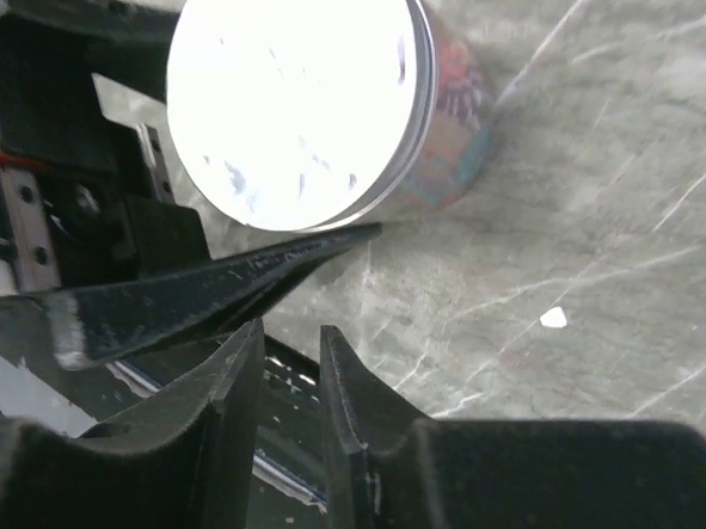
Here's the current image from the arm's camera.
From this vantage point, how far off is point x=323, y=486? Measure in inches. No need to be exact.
11 in, roughly.
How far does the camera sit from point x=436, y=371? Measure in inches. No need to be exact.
10 in, roughly.
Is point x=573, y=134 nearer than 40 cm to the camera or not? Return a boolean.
true
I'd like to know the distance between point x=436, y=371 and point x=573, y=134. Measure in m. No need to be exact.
Just about 0.12 m.
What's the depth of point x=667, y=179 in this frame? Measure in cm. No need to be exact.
20 cm from the camera.
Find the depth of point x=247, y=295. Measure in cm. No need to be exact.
Point x=247, y=295 sits about 20 cm away.
